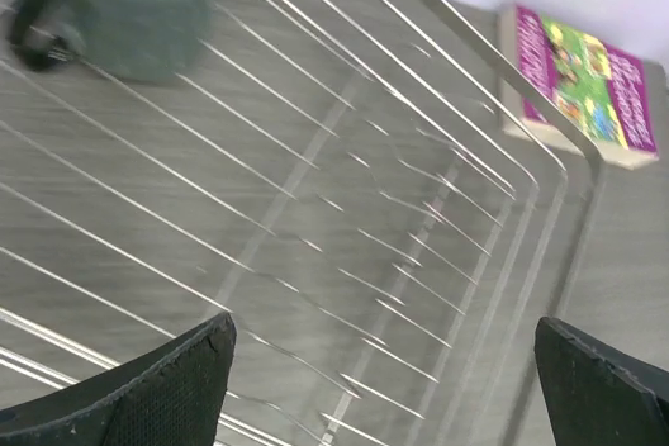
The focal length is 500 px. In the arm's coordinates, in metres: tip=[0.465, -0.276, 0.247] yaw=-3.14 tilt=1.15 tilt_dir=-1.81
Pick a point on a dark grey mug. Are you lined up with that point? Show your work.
Dark grey mug: at (131, 15)
Where the gripper would land if lowered vertically: (237, 353)
Offset right in the image ≈ -0.086 m
Offset up in the image ≈ 0.173 m
Image right, in the arm's axes = (cos(yaw), sin(yaw)) = (cos(-3.14), sin(-3.14)) = (-1.000, -0.002)
Image up, in the arm's axes = (-sin(yaw), cos(yaw)) = (0.002, -1.000)
Move = offset right · image right + offset up · image up = -0.086 · (-1.000, -0.002) + 0.173 · (0.002, -1.000) = (0.086, -0.173) m
Target = tip + move = (0.465, -0.276) + (0.086, -0.173) = (0.551, -0.449) m
Length of the move = √(0.086² + (-0.173)²) = 0.193 m
Lined up (within 0.02 m)? 0.193 ≥ 0.02, so no
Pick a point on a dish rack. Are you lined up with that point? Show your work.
Dish rack: at (379, 284)
Where the gripper would land if lowered vertically: (237, 353)
Offset right in the image ≈ 0.107 m
Offset up in the image ≈ 0.057 m
Image right, in the arm's axes = (cos(yaw), sin(yaw)) = (cos(-3.14), sin(-3.14)) = (-1.000, -0.002)
Image up, in the arm's axes = (-sin(yaw), cos(yaw)) = (0.002, -1.000)
Move = offset right · image right + offset up · image up = 0.107 · (-1.000, -0.002) + 0.057 · (0.002, -1.000) = (-0.107, -0.057) m
Target = tip + move = (0.465, -0.276) + (-0.107, -0.057) = (0.358, -0.333) m
Length of the move = √((-0.107)² + (-0.057)²) = 0.121 m
Lined up (within 0.02 m)? 0.121 ≥ 0.02, so no
